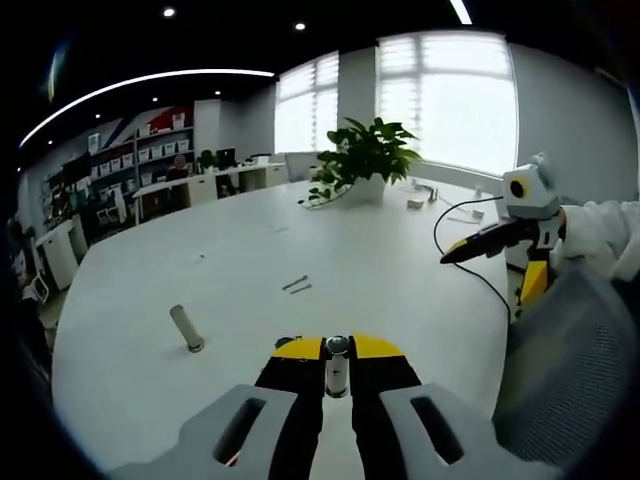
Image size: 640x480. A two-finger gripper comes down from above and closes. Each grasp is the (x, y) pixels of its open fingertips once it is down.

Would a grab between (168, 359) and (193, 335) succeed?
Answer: No

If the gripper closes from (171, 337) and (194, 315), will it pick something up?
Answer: Yes

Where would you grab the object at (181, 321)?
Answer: [[176, 334], [195, 321]]

